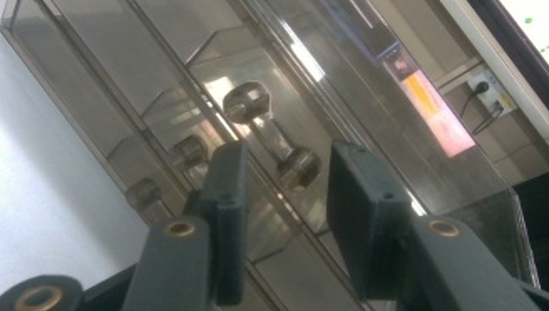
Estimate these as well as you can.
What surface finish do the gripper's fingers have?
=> The gripper's fingers have a plain, dark finish.
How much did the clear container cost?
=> The photo doesn't show what the clear container cost, so I can't tell.
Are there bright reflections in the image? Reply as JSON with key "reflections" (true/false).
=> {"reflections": true}
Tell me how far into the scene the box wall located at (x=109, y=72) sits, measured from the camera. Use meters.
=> 0.137 m
